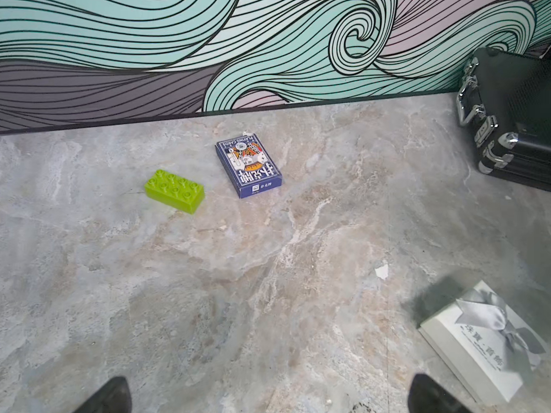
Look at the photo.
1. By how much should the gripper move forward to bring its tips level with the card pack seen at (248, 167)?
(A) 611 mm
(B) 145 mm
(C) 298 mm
(C)
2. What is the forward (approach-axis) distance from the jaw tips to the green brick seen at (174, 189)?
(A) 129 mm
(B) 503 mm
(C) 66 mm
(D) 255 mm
(D)
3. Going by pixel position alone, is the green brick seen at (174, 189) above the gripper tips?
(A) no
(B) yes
(B)
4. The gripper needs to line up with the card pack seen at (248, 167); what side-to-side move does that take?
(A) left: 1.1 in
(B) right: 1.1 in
(A)
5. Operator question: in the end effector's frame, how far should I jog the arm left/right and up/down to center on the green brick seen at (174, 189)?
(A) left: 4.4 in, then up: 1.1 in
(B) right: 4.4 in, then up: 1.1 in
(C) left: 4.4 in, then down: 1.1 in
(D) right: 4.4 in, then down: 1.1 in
(C)
